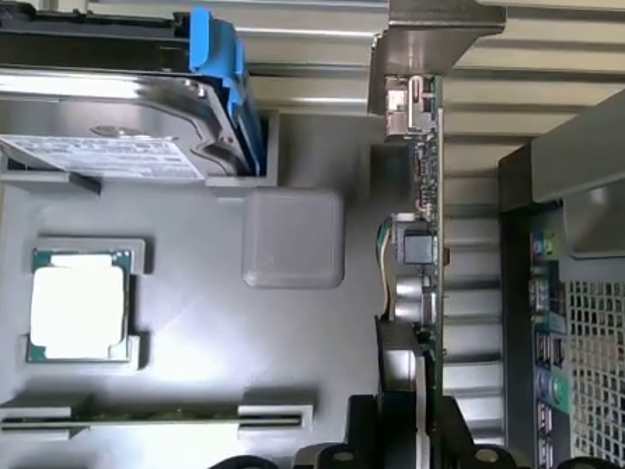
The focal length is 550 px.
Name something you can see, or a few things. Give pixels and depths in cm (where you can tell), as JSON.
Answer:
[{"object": "silver end bracket", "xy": [425, 4], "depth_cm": 11.1}, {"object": "processor chip", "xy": [80, 305], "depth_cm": 27.6}, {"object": "hard drive", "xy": [83, 97], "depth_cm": 15.7}, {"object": "gpu", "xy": [428, 188]}, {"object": "grey parts tray", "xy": [195, 427], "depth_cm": 28.7}]

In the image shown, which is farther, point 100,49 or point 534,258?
point 534,258

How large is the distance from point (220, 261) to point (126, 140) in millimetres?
107

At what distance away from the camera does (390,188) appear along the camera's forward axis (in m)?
0.297

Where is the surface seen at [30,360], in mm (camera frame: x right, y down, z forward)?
(-135, 60, 278)

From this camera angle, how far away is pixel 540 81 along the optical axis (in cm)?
31.2

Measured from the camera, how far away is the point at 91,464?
28.5cm

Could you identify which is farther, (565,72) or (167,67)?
(565,72)

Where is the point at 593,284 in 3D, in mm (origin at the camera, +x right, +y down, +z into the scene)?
(118, 21, 223)

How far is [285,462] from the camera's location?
287 millimetres

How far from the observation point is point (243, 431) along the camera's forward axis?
0.268 m

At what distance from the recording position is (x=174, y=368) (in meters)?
0.289

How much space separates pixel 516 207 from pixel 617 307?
0.264 ft

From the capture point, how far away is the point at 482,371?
298 millimetres

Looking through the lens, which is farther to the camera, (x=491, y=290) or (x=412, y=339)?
(x=491, y=290)

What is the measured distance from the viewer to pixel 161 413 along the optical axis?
0.283 m

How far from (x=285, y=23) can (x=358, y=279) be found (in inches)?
5.93

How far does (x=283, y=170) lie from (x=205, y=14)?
0.524 feet
